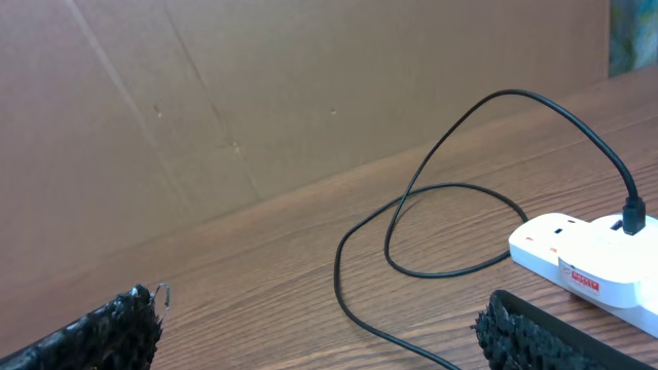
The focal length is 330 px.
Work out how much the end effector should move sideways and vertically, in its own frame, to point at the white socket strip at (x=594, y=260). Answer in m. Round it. right: 0.18 m / down: 0.07 m
